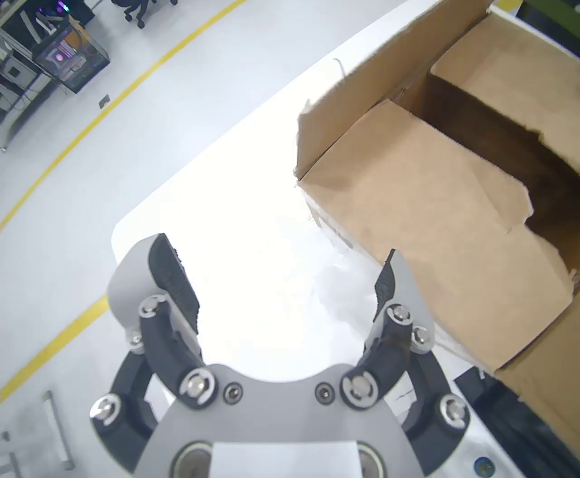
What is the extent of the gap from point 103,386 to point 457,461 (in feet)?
5.091

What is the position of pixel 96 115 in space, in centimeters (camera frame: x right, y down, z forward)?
(-155.4, -104.6, 169.1)

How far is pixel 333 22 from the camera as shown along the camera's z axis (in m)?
1.279

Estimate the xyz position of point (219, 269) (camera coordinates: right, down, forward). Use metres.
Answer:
(-0.119, 0.053, 0.409)

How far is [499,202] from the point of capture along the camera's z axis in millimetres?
170

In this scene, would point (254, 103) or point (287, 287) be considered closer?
point (287, 287)

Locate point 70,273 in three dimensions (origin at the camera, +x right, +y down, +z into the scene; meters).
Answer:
(-1.403, 0.217, 1.355)

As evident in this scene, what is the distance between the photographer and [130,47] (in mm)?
1818

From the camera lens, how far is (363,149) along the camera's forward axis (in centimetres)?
21.5

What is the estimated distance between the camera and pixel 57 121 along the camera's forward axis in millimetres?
1852

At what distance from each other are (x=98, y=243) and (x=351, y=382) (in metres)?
1.769

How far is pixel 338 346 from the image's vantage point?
32.9 cm

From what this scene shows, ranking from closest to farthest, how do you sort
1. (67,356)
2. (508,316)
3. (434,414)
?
(434,414)
(508,316)
(67,356)

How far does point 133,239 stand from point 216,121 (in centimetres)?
113.0

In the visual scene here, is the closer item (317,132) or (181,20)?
(317,132)

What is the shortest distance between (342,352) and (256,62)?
5.604ft

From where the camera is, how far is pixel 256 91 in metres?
1.302

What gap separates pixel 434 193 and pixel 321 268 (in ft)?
0.679

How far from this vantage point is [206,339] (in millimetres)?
385

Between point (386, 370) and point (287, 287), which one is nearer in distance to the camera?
point (386, 370)

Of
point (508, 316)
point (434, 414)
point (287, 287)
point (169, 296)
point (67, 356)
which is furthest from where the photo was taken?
point (67, 356)

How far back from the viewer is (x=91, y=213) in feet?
4.702

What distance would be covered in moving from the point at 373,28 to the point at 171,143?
4.386 ft
